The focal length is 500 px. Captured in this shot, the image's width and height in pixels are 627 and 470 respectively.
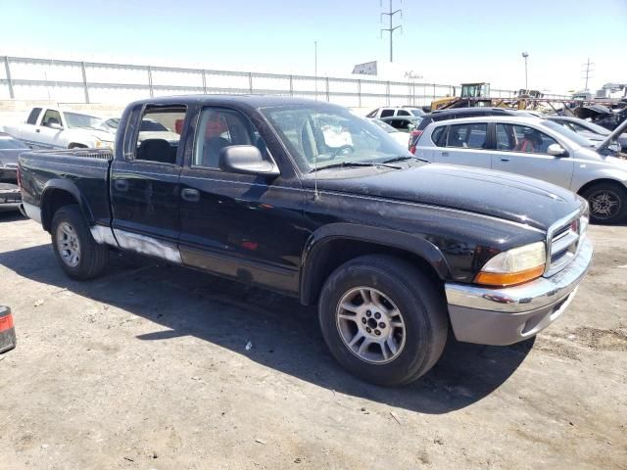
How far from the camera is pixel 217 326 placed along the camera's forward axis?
13.7 feet

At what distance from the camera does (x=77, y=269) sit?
204 inches

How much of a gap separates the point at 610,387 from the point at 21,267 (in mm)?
5968

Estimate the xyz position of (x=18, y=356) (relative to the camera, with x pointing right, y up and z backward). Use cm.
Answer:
(-219, -90, -372)

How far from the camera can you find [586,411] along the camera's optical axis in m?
2.94

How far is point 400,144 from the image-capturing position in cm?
438

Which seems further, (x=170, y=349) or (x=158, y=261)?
(x=158, y=261)

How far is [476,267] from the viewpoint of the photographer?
109 inches

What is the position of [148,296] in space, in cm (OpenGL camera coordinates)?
(-161, -60, -489)

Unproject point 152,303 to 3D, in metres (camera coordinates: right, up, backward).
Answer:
(-1.51, -0.64, -4.71)

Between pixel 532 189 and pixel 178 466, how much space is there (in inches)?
110

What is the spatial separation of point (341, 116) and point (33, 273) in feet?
12.8

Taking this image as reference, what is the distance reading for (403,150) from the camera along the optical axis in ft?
14.0

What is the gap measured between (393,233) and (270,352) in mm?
1391

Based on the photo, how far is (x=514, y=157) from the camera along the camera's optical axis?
26.2 feet

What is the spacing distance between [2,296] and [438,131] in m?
6.97

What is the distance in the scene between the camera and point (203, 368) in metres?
3.49

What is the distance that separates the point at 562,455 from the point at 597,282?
3.08 metres

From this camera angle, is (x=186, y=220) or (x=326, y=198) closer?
(x=326, y=198)

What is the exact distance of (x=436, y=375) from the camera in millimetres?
3381

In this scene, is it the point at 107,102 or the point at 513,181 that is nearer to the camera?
the point at 513,181

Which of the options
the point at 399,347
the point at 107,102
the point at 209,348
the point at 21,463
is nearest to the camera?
the point at 21,463

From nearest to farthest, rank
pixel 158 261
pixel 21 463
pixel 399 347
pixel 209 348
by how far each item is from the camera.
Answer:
pixel 21 463 < pixel 399 347 < pixel 209 348 < pixel 158 261
